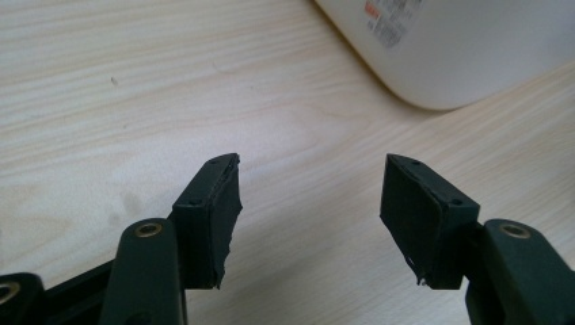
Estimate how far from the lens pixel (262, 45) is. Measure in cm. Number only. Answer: 17.1
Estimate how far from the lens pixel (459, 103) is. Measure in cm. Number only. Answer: 15.8
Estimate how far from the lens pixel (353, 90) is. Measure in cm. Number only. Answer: 16.4
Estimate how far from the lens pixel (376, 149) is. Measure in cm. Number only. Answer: 14.8
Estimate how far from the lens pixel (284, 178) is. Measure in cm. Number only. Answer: 13.6
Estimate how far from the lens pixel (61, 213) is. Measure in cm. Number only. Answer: 11.9
